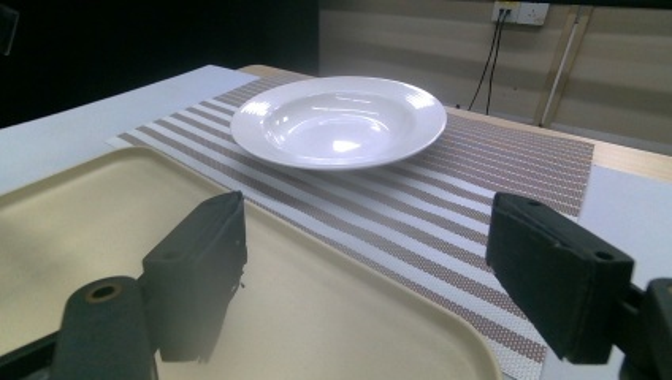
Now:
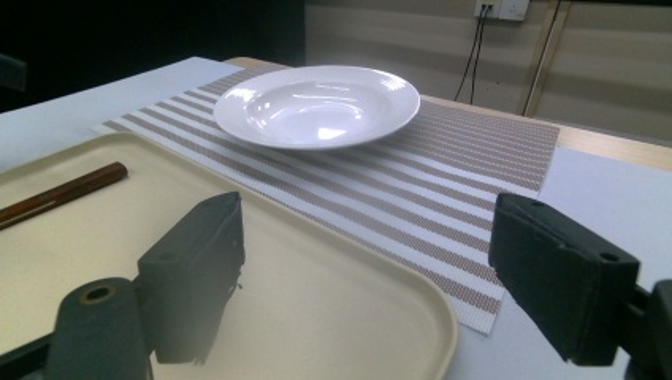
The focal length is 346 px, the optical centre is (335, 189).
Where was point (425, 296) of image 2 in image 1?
[463, 341]
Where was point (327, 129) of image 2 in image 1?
[348, 143]
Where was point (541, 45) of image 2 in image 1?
[561, 50]
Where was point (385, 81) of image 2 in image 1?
[411, 95]
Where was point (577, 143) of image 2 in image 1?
[615, 161]
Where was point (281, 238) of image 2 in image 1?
[303, 267]
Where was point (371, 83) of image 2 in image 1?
[395, 96]
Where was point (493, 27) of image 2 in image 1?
[511, 32]
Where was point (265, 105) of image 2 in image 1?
[283, 118]
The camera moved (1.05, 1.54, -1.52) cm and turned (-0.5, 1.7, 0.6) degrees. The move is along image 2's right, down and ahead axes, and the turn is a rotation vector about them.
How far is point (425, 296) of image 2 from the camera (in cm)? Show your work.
In image 1: (463, 341)
Lens distortion: small
Without the rotation = (463, 341) rotated by (0.5, -1.7, -0.6) degrees = (453, 335)
Parallax in y = 335 - 296 = 39 px
Pixels from centre = 335 - 189 = 146 px
Depth = (focal length × move down - pixels from centre × move ahead) / parallax = (346 × 1.54 - 146 × (-1.52)) / 39 = (532.84 - (-221.92)) / 39 = 754.76 / 39 = 19.4 cm
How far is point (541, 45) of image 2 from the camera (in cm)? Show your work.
In image 1: (561, 50)
Lens distortion: small
Without the rotation = (561, 50) rotated by (0.5, -1.7, -0.6) degrees = (546, 47)
Parallax in x = 546 - 541 = 5 px, too small to triangulate
Depth by eye ≈ 121.0 cm
